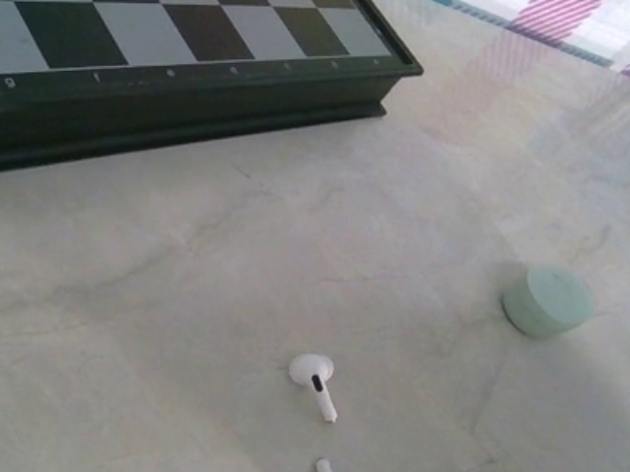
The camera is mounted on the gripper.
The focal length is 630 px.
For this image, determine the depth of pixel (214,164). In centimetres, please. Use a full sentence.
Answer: From the viewpoint of this photo, pixel (214,164) is 34.2 cm away.
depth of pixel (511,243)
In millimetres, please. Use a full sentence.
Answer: Looking through the camera, pixel (511,243) is about 464 mm away.
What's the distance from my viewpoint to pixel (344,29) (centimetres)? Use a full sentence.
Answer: Pixel (344,29) sits 41.6 cm from the camera.
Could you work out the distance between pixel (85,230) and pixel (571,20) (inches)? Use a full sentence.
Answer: The segment joining pixel (85,230) and pixel (571,20) has a length of 25.9 in.
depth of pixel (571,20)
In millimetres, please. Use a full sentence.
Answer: Pixel (571,20) lies at roughly 757 mm from the camera.
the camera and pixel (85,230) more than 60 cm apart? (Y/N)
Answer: N
